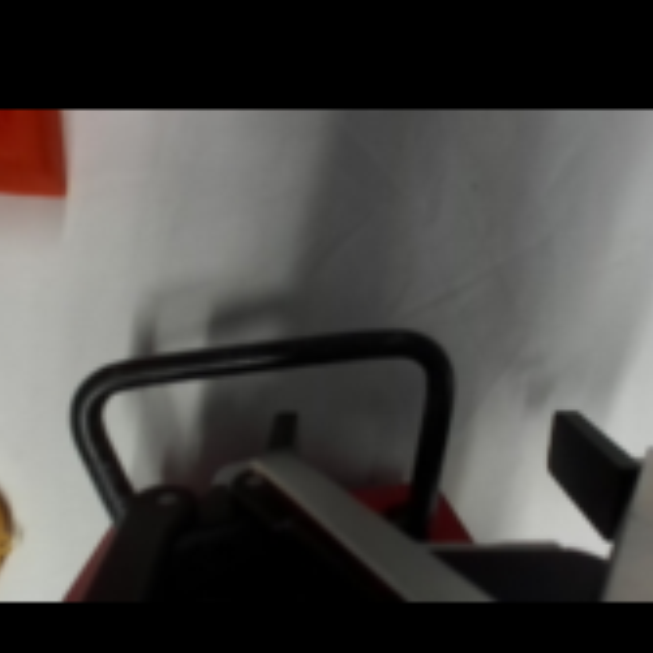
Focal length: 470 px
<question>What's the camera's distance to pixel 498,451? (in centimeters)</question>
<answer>18.3 cm</answer>
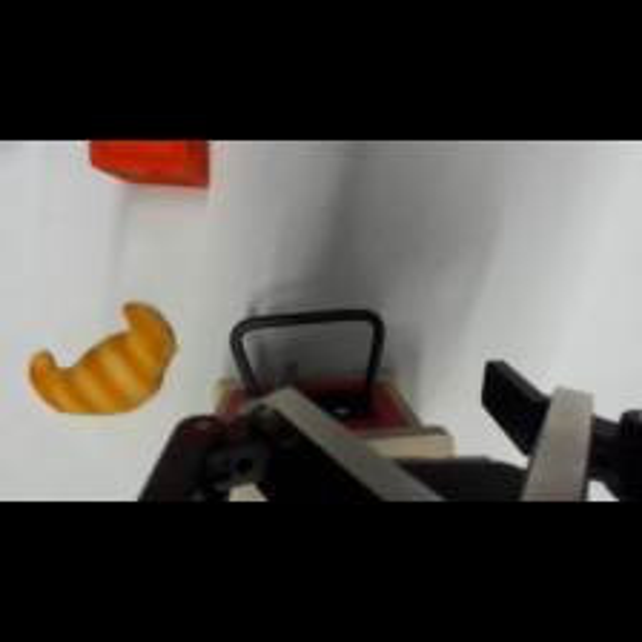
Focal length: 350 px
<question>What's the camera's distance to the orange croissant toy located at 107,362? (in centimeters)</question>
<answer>25.4 cm</answer>
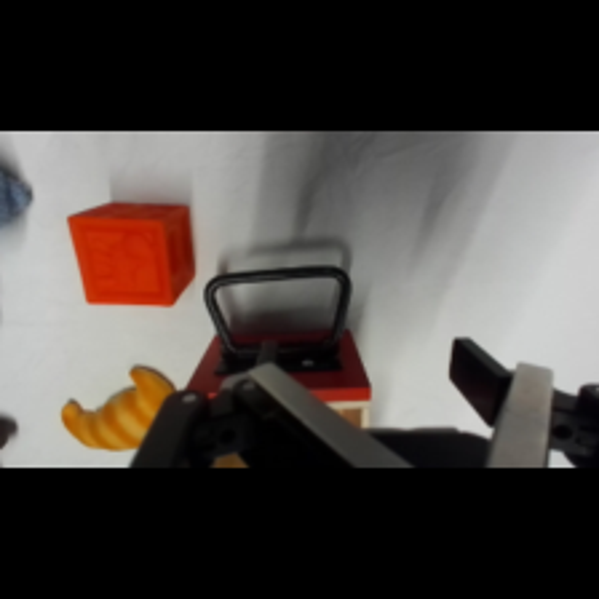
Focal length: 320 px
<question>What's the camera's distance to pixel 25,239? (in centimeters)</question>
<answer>24.3 cm</answer>
